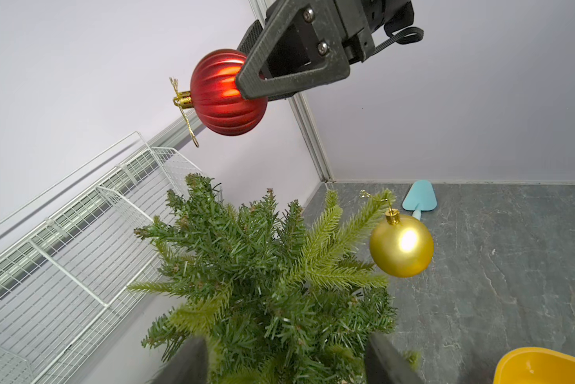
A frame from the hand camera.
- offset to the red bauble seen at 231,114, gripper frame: 3.3 centimeters left; 5.6 centimeters up; 12.2 centimeters forward.
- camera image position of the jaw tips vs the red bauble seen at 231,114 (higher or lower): Lower.
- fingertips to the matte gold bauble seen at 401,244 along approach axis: 13.9 centimeters.
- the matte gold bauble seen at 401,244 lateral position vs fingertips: 11.1 centimeters right.
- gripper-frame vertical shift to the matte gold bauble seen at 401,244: 5.6 centimeters down.
